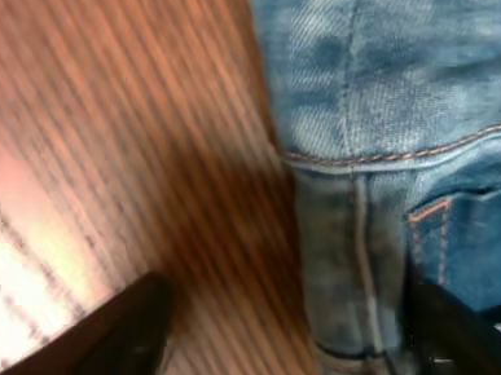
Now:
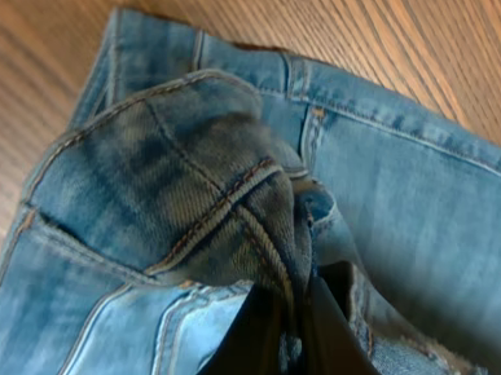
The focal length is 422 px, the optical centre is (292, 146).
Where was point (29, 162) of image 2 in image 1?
out of view
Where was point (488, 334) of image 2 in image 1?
out of view
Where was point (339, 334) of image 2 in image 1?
on the gripper
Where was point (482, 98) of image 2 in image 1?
out of view
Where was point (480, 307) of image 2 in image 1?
out of view
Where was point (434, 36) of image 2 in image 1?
out of view
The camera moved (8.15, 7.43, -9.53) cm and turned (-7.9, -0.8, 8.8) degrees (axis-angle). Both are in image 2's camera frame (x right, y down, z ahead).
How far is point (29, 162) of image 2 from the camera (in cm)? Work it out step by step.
In image 1: out of view, so can't triangulate
Depth ≈ 20.7 cm
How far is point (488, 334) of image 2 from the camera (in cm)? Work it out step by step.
In image 1: out of view, so can't triangulate
Depth ≈ 29.4 cm
